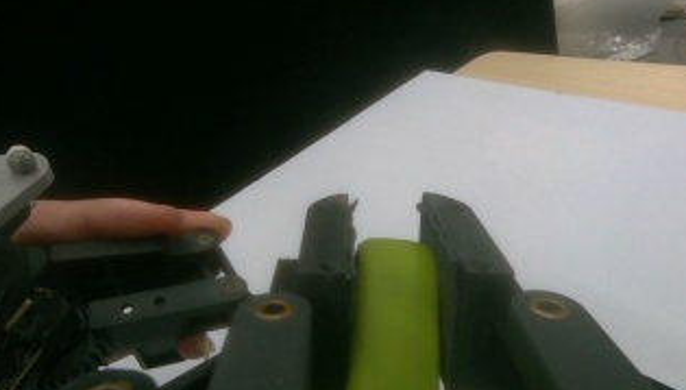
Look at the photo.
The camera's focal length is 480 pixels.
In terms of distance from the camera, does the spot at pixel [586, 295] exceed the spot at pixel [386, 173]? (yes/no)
No.
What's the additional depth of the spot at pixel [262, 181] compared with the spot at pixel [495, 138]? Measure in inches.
4.1 in.
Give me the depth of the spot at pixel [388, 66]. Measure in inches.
44.2 in.
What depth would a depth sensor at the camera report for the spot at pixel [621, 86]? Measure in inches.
17.0 in.
